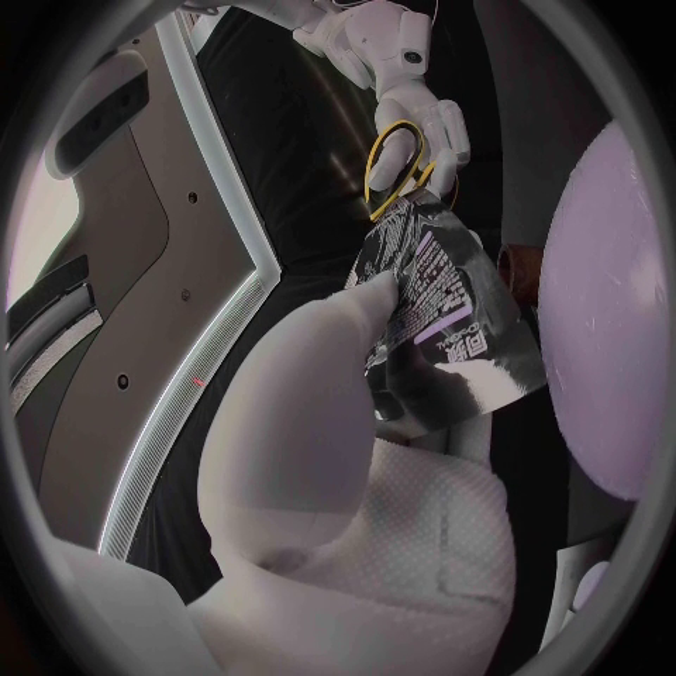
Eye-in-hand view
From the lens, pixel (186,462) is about eighty-seven centimetres away.
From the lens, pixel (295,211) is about one hundred twenty-seven centimetres away.
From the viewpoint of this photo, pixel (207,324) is one hundred twenty-one centimetres away.
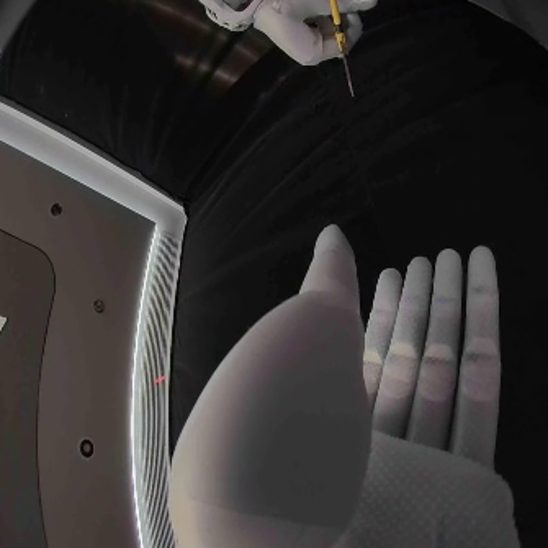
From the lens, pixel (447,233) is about thirty-seven centimetres away.
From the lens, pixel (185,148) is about one hundred thirty-eight centimetres away.
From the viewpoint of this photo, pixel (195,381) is one hundred six centimetres away.
